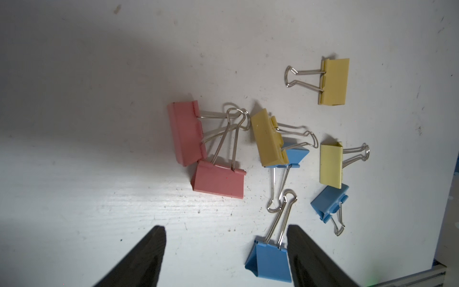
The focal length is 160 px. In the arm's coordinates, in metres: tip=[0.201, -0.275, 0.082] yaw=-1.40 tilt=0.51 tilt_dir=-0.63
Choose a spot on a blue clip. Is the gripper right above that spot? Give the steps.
Blue clip: at (270, 260)
Spot straight below the gripper: (203, 192)
Error right in the image ≈ 0.077 m
Error up in the image ≈ -0.090 m
Image right, in the arm's axes = (cos(yaw), sin(yaw)) = (cos(-1.40), sin(-1.40)) = (0.170, -0.985)
Image up, in the arm's axes = (-sin(yaw), cos(yaw)) = (0.985, 0.170)
Move = error right × image right + error up × image up = 0.077 × (0.170, -0.985) + (-0.090) × (0.985, 0.170) = (-0.076, -0.091) m
New position = tip + move = (0.201, -0.275) + (-0.076, -0.091) = (0.125, -0.366) m
Distance to move = √((-0.076)² + (-0.091)²) = 0.119 m
Lined up (within 0.02 m)? 0.119 ≥ 0.02, so no
